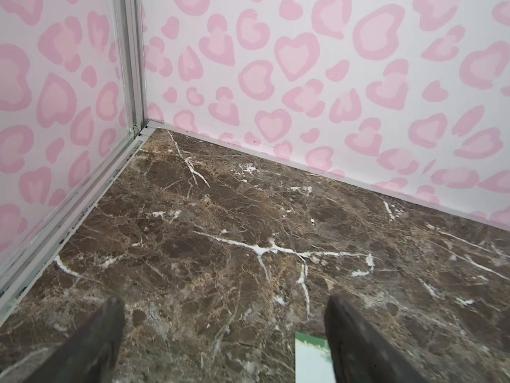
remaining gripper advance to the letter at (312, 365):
9.5 cm
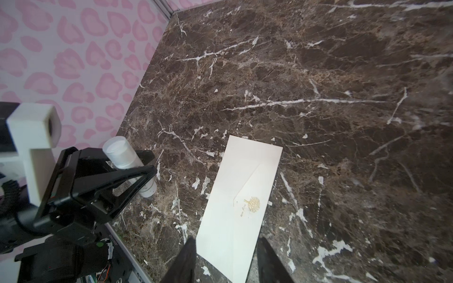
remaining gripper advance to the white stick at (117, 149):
9.9 cm
